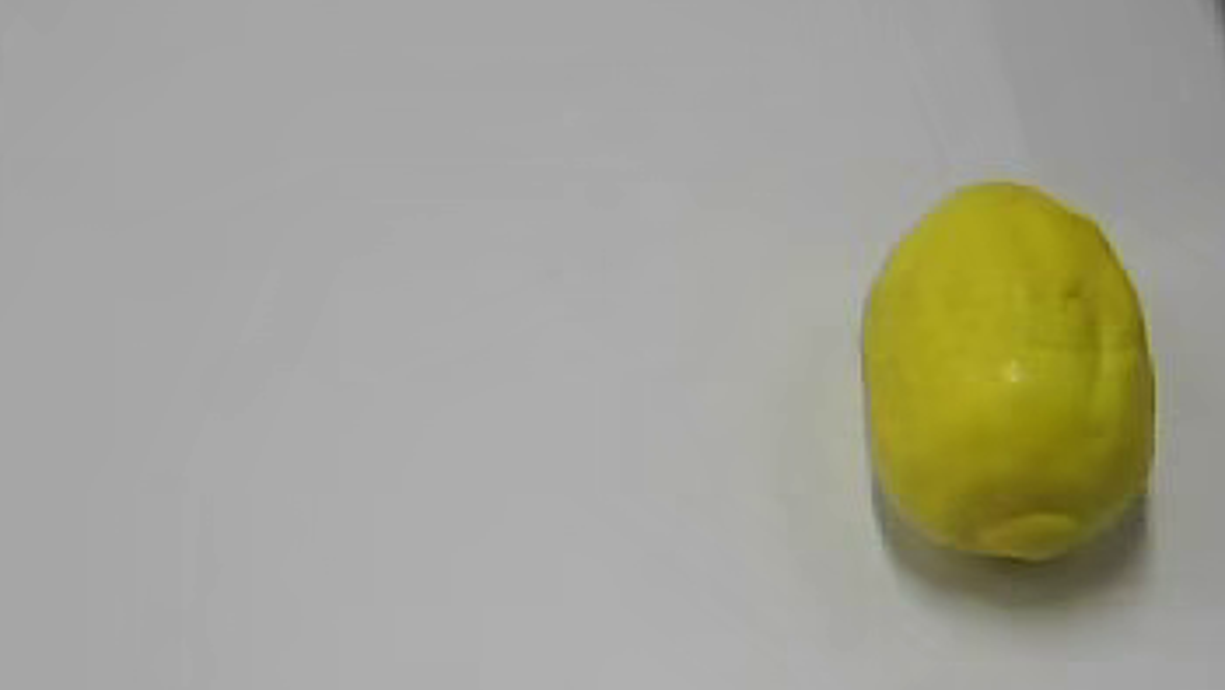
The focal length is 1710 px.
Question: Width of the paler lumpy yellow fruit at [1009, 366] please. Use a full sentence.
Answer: Edge to edge, the paler lumpy yellow fruit at [1009, 366] spans 2.0 inches.

